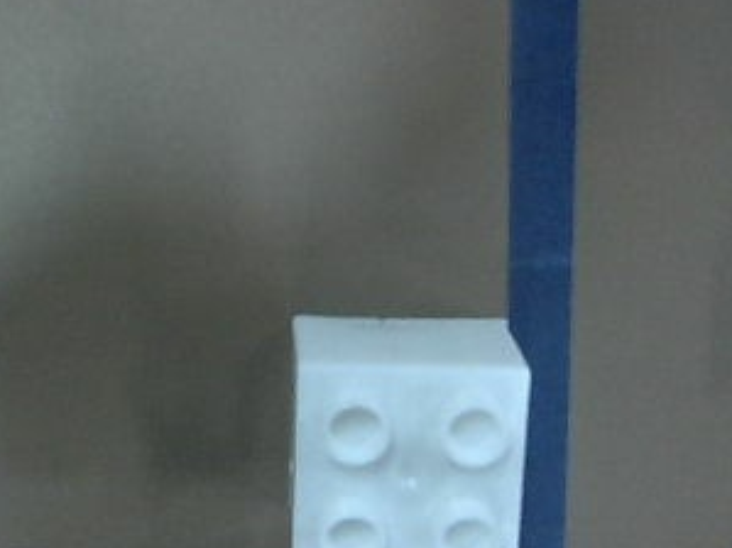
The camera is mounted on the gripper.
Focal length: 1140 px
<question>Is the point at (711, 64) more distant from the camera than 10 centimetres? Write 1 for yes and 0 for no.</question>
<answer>1</answer>
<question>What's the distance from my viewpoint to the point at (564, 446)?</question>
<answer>Maybe 19 centimetres.</answer>
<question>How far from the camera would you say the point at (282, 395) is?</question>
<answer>I'd say 18 centimetres.</answer>
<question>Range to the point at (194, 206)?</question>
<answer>I'd estimate 17 centimetres.</answer>
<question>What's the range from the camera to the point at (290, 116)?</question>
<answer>The point at (290, 116) sits about 17 centimetres away.</answer>
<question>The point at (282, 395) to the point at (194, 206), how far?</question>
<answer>~3 centimetres</answer>
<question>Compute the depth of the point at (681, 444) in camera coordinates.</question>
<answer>Roughly 19 centimetres.</answer>
